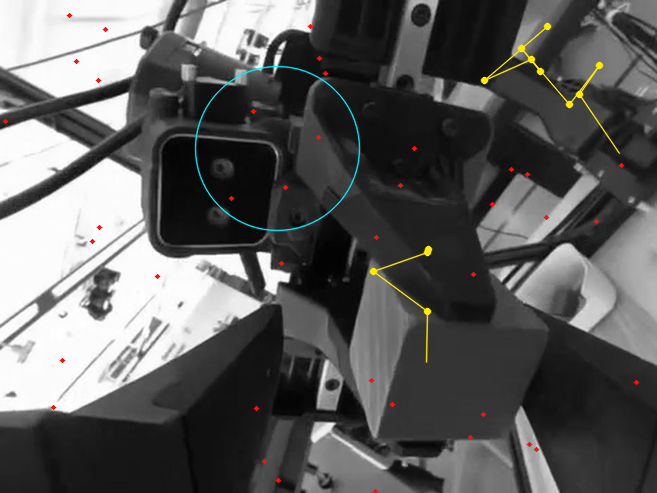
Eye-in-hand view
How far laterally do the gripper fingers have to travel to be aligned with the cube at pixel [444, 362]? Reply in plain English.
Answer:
Around 0.7 centimeters right.
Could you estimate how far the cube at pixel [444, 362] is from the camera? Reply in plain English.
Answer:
I'd estimate 8.3 centimeters.
